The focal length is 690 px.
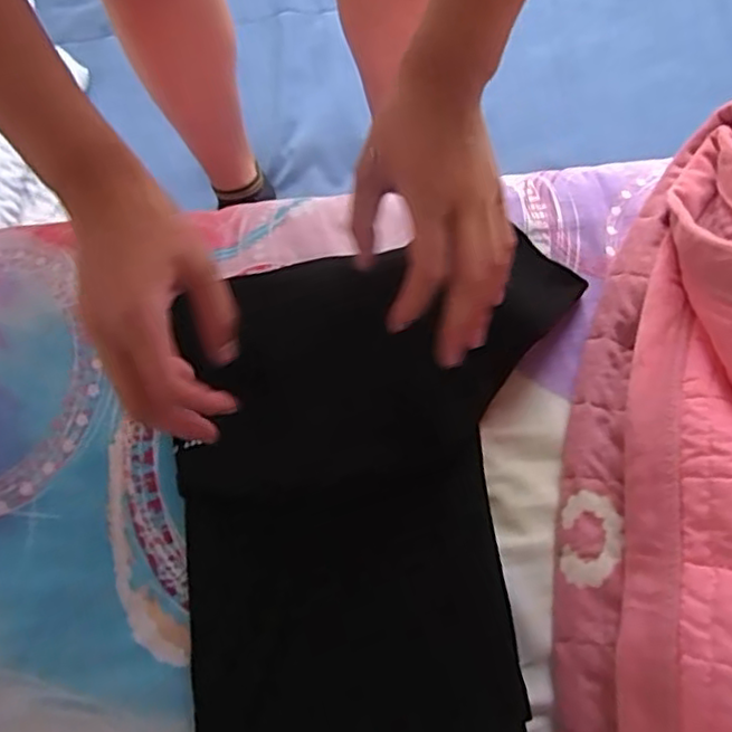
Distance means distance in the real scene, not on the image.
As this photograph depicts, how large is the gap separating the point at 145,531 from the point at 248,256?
0.709ft

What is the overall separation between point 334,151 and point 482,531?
75.8 centimetres

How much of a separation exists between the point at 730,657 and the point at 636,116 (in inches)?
37.07

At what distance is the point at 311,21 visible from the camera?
3.870 ft

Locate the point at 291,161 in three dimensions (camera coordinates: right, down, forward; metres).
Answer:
(-0.115, -0.321, 1.091)

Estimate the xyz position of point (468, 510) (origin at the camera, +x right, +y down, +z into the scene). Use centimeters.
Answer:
(7.0, 9.7, 46.6)

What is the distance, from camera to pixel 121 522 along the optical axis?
0.49 m

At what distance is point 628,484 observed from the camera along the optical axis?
16.38 inches

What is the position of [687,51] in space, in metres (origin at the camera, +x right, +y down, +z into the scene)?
(0.535, -0.522, 1.102)

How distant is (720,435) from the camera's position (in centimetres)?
37.9

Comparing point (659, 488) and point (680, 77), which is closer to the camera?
point (659, 488)

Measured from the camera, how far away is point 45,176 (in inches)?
16.37

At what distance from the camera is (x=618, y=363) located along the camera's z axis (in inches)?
18.54

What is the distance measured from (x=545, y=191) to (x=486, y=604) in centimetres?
31.9

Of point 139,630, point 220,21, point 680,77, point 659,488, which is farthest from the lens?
point 680,77

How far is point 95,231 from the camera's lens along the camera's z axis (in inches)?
15.84

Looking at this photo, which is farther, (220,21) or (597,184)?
(220,21)

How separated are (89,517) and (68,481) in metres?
0.03

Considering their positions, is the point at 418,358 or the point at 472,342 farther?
the point at 418,358

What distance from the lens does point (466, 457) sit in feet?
1.55

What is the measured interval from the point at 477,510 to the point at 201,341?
0.21 metres

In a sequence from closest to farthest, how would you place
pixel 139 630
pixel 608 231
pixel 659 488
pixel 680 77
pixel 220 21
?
pixel 659 488 < pixel 139 630 < pixel 608 231 < pixel 220 21 < pixel 680 77

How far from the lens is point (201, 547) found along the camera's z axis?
46.7 cm
